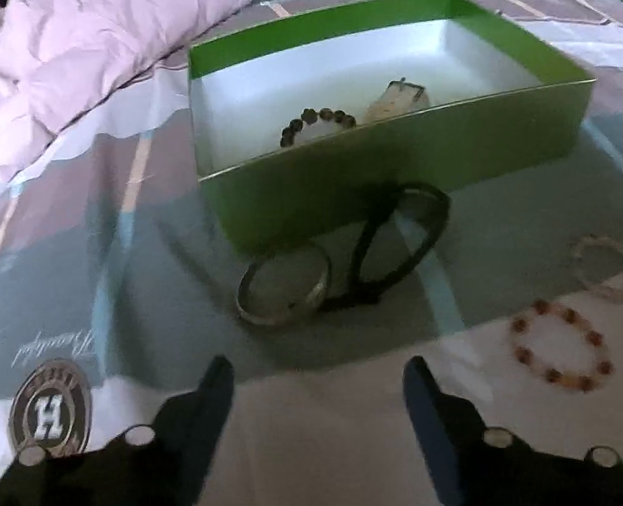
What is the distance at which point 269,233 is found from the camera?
8.99 inches

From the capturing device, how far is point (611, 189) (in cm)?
22.6

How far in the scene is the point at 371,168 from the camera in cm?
21.0

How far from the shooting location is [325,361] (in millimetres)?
191

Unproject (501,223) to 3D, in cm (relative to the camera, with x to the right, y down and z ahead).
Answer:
(12.2, -2.0, 22.5)

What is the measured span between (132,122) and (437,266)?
355 mm

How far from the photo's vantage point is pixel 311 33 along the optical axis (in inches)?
12.85

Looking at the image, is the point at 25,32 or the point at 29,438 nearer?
the point at 29,438

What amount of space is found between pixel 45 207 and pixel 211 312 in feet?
0.815

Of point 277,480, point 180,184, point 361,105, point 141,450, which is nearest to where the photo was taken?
point 141,450

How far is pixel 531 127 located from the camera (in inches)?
8.52

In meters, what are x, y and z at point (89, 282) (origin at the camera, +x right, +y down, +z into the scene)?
(-0.150, 0.019, 0.227)

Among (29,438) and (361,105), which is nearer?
(29,438)

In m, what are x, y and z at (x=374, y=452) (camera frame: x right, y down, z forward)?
(0.030, 0.093, 0.160)

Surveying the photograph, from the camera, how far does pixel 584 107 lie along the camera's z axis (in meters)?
0.214

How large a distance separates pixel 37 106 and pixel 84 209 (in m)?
0.198

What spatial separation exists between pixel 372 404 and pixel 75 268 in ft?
0.789

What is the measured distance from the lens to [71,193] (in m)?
0.320

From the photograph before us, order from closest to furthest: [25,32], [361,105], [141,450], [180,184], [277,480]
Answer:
[141,450] → [277,480] → [180,184] → [361,105] → [25,32]

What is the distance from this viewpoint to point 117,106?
1.340 feet

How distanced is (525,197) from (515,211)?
0.055 feet

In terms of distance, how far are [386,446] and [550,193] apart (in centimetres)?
20.3
